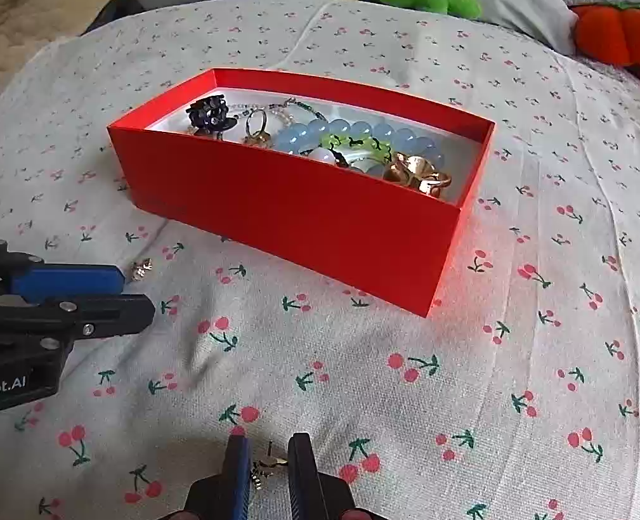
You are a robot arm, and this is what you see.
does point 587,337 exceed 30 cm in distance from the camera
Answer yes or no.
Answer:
no
